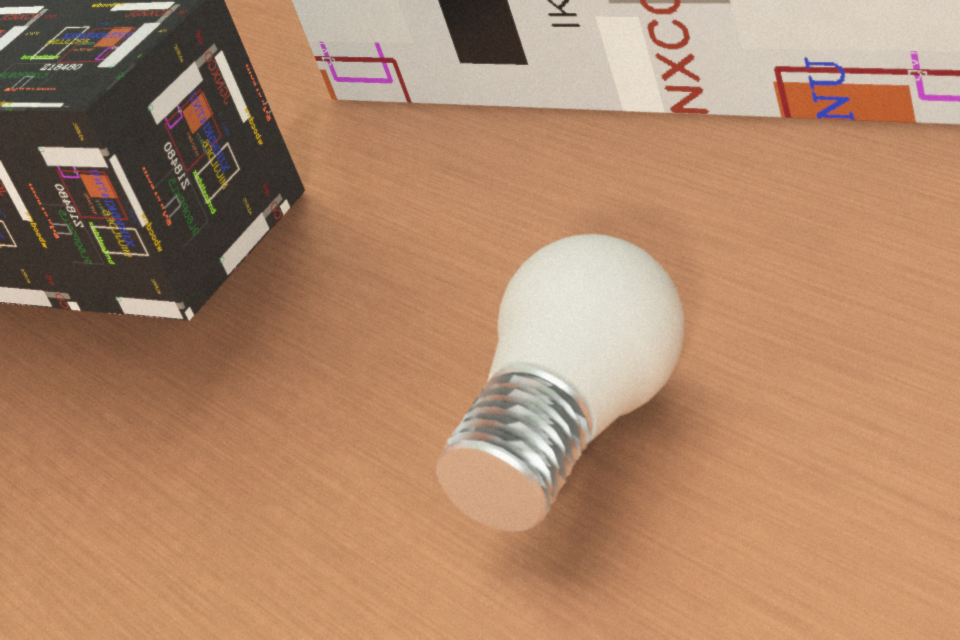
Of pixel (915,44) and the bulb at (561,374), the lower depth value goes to the bulb at (561,374).
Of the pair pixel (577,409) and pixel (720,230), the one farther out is pixel (720,230).
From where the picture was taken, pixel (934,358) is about 39.2 cm away.
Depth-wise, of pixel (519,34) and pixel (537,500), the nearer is pixel (537,500).
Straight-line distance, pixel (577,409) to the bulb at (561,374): 0.8 cm.
